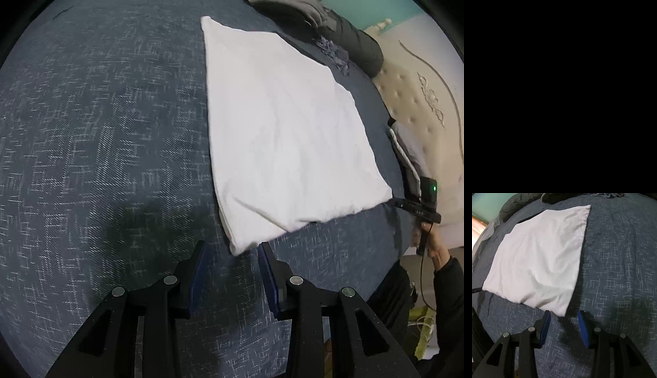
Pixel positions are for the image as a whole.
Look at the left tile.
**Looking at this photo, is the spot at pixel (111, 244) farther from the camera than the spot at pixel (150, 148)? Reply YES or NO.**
NO

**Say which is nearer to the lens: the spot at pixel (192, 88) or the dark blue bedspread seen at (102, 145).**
The dark blue bedspread seen at (102, 145)

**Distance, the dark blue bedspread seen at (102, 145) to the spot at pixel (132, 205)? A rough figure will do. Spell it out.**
Five centimetres

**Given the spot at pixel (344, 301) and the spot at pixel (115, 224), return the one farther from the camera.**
The spot at pixel (115, 224)

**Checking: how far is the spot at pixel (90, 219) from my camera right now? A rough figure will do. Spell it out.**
Nine centimetres

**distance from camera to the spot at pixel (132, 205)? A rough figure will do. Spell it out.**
Eleven centimetres

